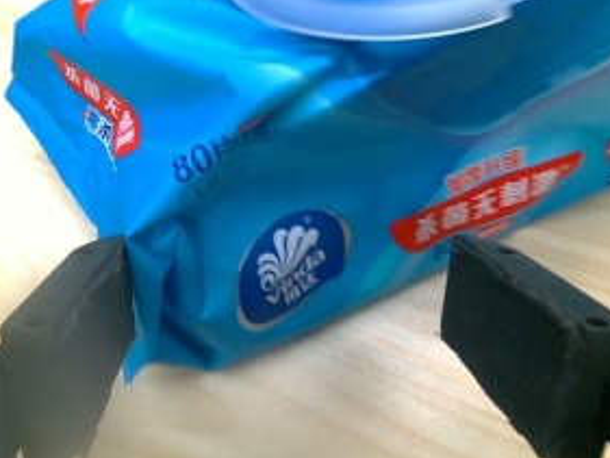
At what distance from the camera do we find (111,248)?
8.4 centimetres

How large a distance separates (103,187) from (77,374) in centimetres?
5.0

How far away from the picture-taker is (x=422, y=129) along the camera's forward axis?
0.381ft

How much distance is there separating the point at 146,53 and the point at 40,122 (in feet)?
0.21

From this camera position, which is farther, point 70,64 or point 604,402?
point 70,64

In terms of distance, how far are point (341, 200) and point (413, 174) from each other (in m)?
0.02

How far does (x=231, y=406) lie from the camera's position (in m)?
0.14

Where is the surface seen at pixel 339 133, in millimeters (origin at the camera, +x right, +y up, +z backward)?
(7, 21, -105)

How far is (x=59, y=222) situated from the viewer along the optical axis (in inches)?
6.20

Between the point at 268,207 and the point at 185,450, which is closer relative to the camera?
the point at 268,207

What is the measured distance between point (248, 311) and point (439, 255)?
59mm

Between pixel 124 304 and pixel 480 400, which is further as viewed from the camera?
pixel 480 400

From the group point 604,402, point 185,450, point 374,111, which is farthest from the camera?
point 185,450

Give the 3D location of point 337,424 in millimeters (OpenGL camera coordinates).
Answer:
(9, -58, -140)

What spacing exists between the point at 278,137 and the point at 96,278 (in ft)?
0.15

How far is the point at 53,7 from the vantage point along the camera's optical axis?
123 mm

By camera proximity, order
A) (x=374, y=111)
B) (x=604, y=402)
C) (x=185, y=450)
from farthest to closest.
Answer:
(x=185, y=450) → (x=374, y=111) → (x=604, y=402)

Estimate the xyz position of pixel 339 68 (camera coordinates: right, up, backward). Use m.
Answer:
(0.007, 0.032, -0.097)

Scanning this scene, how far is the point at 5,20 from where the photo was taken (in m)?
0.19

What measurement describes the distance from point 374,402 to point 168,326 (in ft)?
0.24

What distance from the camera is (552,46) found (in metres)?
0.11

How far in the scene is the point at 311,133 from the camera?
0.10m

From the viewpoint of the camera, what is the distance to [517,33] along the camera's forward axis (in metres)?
0.11
